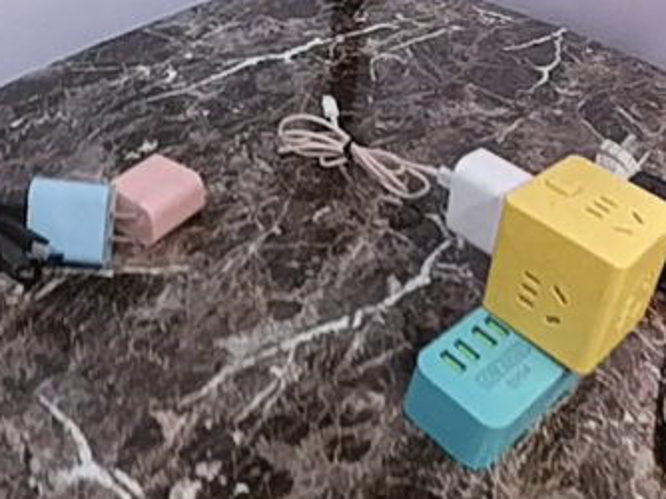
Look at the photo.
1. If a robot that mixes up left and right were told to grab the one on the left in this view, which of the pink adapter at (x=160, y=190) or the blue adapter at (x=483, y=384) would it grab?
the blue adapter
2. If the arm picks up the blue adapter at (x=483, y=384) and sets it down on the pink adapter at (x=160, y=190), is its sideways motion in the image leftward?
yes
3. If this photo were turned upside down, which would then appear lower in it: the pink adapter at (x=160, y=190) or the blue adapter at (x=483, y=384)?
the pink adapter
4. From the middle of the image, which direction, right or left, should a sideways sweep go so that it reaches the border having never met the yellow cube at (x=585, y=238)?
left
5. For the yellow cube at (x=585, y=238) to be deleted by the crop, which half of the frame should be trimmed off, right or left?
right
